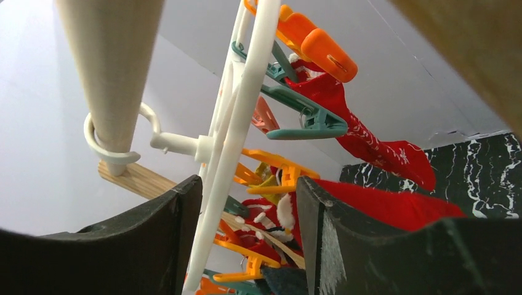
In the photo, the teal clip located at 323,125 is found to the right of the gripper.
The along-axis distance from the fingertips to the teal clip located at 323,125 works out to 2.0 in.
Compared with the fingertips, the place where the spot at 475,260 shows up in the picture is lower.
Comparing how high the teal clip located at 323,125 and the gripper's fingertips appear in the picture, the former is higher.
